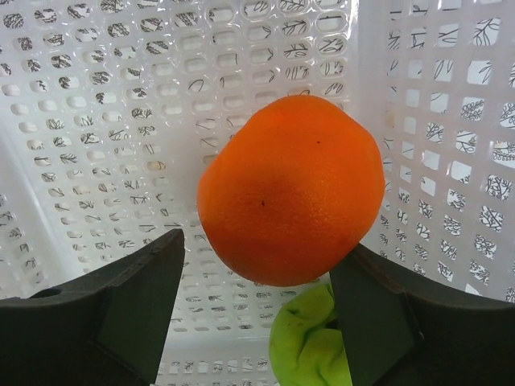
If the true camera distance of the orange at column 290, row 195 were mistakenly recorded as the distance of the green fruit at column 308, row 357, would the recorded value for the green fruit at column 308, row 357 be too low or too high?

too low

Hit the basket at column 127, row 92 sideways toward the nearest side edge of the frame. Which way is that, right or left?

left

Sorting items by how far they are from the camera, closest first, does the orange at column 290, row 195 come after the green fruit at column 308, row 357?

no

